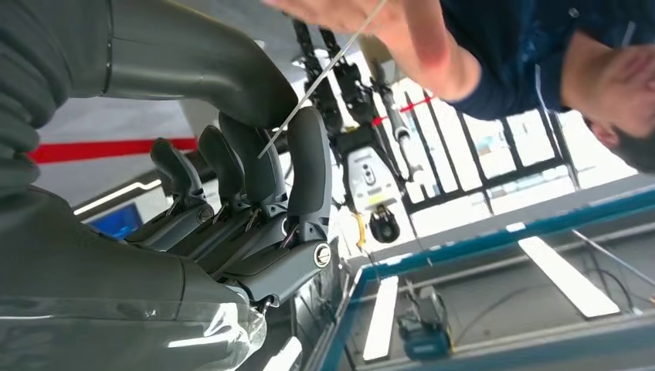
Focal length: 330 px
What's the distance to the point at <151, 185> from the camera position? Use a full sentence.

The z-distance from the camera to the point at <151, 185> is 95.6 inches.

